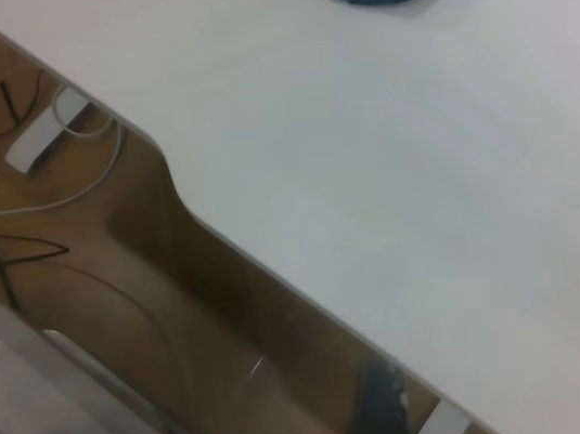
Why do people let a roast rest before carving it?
Resting lets the juices settle back into the meat, so less runs out when it is cut.
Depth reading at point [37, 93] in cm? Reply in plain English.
Looks like 149.7 centimeters.
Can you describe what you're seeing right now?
I see a white tabletop at an angle, with a brown floor below it where some cables and a white object are lying, and part of a dark blue object at the top edge.
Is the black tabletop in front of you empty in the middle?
The tabletop is white, not black.
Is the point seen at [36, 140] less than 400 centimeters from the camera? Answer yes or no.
Yes.
